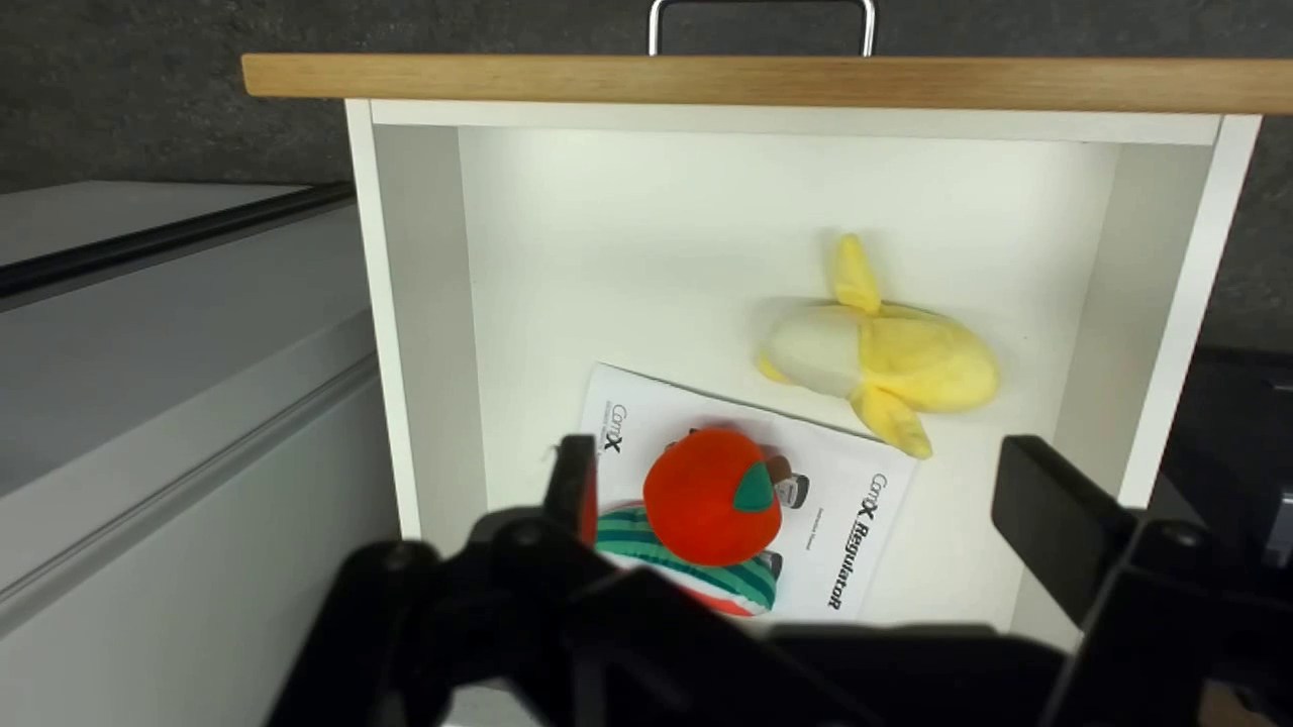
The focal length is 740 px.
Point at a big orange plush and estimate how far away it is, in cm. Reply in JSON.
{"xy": [711, 495], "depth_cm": 41.6}
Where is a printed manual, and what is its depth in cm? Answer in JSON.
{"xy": [848, 536], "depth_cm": 49.8}
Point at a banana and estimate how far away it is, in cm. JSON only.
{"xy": [930, 358], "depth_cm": 38.4}
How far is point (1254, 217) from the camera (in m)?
1.008
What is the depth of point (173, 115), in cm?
125.6
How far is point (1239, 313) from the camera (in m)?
1.047
